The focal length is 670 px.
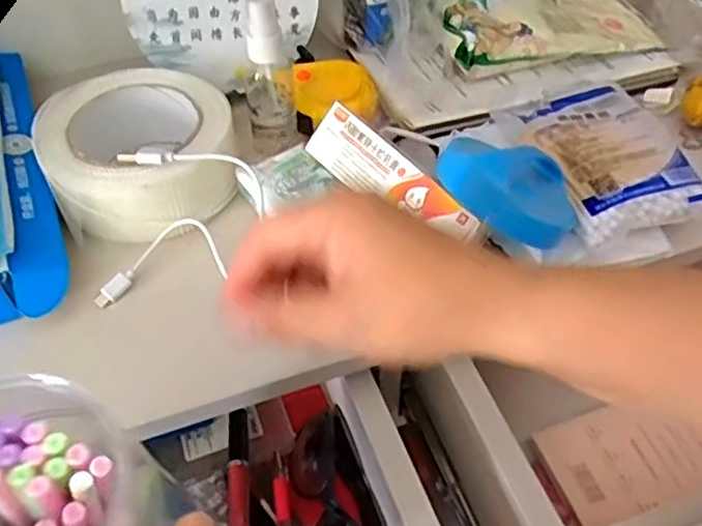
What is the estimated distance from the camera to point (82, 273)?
0.431 meters

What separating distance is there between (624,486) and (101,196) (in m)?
0.394

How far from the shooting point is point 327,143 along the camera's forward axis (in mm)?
452

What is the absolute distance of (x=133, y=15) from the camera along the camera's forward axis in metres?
0.479

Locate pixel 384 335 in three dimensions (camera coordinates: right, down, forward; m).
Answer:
(0.013, 0.027, 0.251)

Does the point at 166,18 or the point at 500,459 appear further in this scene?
the point at 166,18

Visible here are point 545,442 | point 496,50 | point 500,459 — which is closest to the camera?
point 500,459

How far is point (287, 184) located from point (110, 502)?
248 millimetres

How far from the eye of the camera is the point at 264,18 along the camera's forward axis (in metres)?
0.406

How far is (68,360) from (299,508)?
18.0cm

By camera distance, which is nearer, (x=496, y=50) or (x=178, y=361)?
(x=178, y=361)

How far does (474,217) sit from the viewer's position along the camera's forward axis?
38.6cm

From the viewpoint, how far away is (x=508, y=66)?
527 mm

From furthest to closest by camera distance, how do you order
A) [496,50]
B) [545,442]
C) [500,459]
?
[496,50], [545,442], [500,459]

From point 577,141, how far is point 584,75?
0.105 metres

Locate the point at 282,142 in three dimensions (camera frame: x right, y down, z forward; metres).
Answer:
(-0.048, -0.085, 0.470)

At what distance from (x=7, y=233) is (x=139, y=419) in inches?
5.62

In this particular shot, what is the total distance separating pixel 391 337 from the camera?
251 mm

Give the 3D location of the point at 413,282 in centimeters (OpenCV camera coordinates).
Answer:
(2.3, 0.7, 25.0)

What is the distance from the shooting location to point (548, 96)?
51.2cm

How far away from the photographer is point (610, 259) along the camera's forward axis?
42.4cm

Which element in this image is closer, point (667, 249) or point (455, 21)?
point (667, 249)

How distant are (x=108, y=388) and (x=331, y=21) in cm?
34.9
